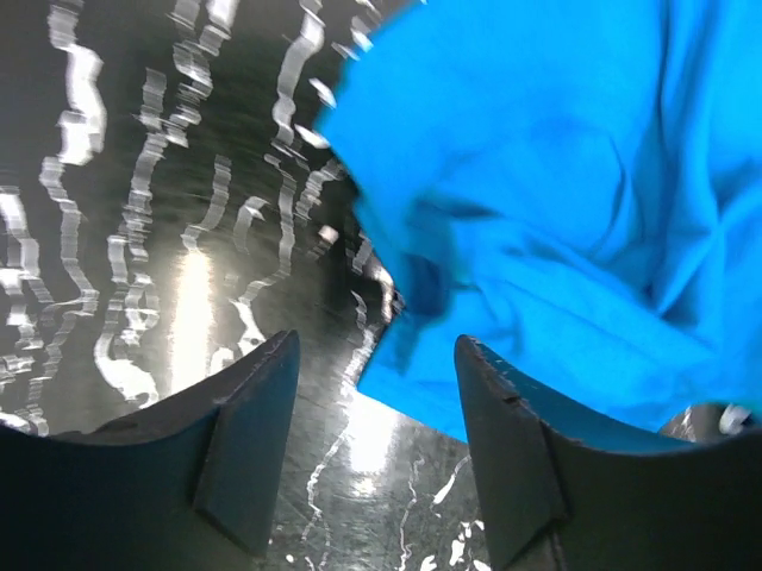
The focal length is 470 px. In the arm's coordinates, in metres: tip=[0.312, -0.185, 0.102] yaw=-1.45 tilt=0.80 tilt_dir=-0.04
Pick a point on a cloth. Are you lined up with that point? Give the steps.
Cloth: pixel (551, 157)
Where the gripper would land if lowered vertically: (349, 312)
Error right in the picture ≈ 0.094 m
Error up in the picture ≈ 0.077 m
Picture right, in the arm's axes = (cos(yaw), sin(yaw)) = (cos(-1.45), sin(-1.45)) = (0.121, -0.993)
Picture up, in the arm's axes = (-sin(yaw), cos(yaw)) = (0.993, 0.121)
Move = error right × picture right + error up × picture up = 0.094 × (0.121, -0.993) + 0.077 × (0.993, 0.121) = (0.088, -0.084) m
New position = tip + move = (0.312, -0.185) + (0.088, -0.084) = (0.400, -0.269) m
Length of the move = √(0.088² + (-0.084)²) = 0.122 m
Lined up (within 0.02 m)? 0.122 ≥ 0.02, so no
